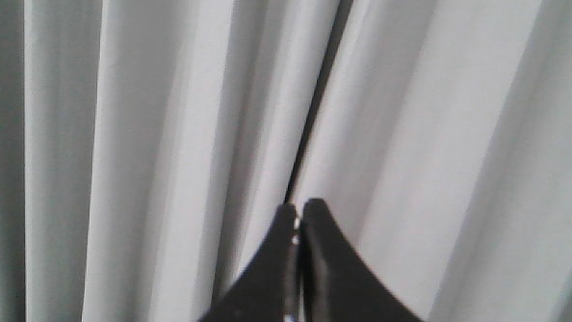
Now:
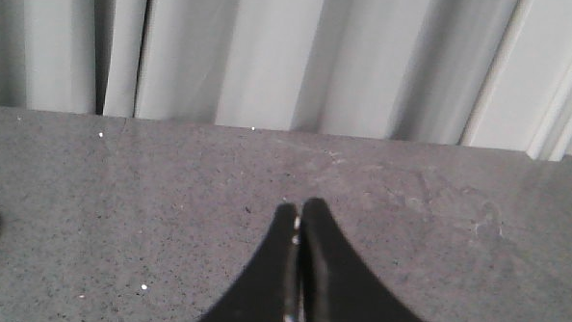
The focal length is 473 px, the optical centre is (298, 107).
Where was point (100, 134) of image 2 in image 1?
out of view
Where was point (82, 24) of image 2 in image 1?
[203, 306]
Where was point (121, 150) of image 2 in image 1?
out of view
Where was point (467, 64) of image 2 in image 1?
out of view
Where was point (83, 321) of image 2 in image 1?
out of view
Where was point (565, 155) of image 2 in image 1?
out of view
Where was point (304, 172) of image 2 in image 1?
out of view
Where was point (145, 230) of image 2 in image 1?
out of view
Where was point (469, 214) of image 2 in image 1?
out of view
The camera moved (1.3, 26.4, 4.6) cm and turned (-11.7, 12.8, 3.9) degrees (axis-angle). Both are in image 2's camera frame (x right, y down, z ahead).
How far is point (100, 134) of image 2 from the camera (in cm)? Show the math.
Match in image 1: out of view, so can't triangulate
Depth: about 64.4 cm
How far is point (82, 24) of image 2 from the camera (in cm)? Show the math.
Match in image 1: (203, 306)
Lens distortion: small
Without the rotation = (203, 306) rotated by (11.7, -12.8, -3.9) degrees = (107, 219)
Parallax in y = 219 - 24 = 195 px
Pixels from centre = 219 - 107 = 112 px
Depth = (focal length * move down - pixels from centre * move ahead) / parallax = (473 * 26.4 - 112 * 4.6) / 195 = (12487.2 - 515.2) / 195 = 11972 / 195 = 61.4 cm
